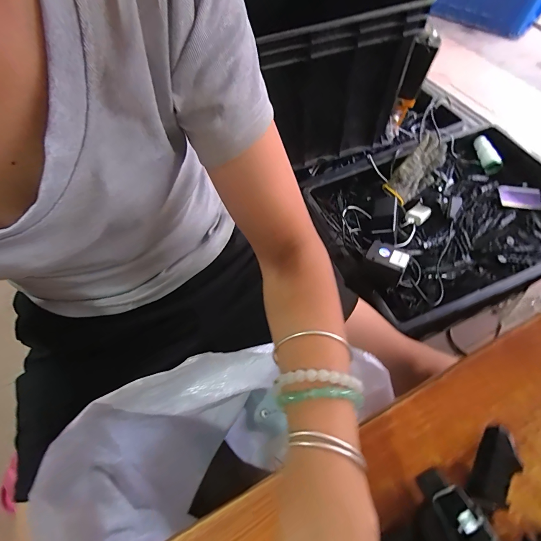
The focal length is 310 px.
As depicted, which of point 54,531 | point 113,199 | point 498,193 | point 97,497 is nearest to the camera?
point 113,199

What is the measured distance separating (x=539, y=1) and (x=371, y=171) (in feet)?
5.57

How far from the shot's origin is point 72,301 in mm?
310

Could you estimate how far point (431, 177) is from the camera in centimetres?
80.0

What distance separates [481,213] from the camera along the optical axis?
0.78 m

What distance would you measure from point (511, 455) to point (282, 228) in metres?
0.23

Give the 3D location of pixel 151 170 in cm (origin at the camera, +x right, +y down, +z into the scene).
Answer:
(-8.0, -6.7, 20.8)

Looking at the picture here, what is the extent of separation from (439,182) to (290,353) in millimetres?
763

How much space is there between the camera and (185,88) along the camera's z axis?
19.2 centimetres

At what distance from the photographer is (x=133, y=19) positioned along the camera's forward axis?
6.14 inches

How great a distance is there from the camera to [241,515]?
0.22 meters

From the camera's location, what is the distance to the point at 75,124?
168 mm

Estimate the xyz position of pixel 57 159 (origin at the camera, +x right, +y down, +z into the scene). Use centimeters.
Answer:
(-11.5, -6.0, 16.6)

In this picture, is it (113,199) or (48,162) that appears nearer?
(48,162)

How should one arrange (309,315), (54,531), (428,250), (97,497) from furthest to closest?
(428,250), (97,497), (54,531), (309,315)

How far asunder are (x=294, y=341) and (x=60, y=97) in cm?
19.9

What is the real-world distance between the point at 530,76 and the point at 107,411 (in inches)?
84.50

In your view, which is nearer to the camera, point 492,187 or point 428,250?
point 428,250

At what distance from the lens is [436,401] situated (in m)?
0.25

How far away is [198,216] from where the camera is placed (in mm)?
346

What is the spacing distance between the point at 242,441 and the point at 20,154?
0.53 meters

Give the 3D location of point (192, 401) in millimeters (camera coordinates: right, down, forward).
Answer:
(-84, 141, 333)
